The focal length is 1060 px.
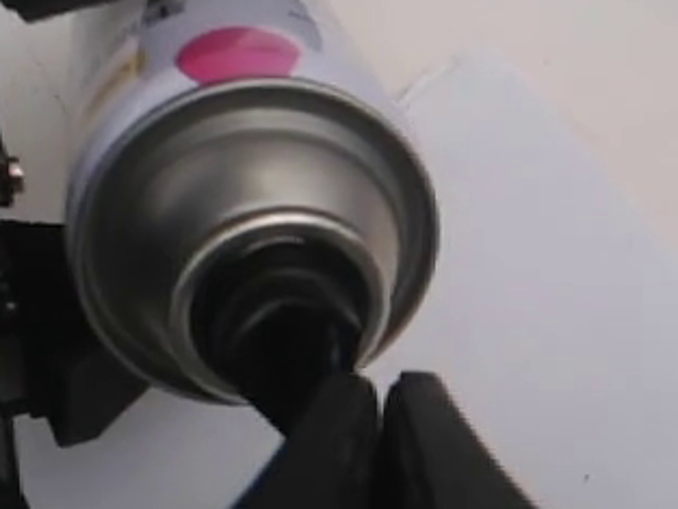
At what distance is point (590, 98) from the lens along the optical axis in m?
0.305

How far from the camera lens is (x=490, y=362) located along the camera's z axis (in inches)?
11.13

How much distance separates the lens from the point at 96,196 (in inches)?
6.24

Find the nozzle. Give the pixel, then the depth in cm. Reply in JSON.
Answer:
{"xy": [284, 323], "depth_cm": 14.2}

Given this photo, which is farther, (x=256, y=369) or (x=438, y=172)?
(x=438, y=172)

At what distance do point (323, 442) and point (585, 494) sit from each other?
18.2 cm

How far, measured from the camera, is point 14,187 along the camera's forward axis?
0.182m

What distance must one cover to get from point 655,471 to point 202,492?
11.8cm

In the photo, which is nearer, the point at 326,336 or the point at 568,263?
the point at 326,336

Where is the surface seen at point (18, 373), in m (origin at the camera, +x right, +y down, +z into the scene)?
(-0.062, 0.023, 0.211)

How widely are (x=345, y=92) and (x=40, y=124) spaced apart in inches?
8.63

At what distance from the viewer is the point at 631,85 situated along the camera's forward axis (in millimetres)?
303

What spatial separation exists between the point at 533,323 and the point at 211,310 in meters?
0.152

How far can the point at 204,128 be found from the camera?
0.155m

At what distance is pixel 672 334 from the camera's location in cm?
27.3

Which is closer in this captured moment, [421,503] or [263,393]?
[421,503]

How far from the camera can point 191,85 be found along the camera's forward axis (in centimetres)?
15.7

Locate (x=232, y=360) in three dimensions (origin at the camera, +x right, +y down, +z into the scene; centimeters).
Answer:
(-1.4, 1.4, 14.5)
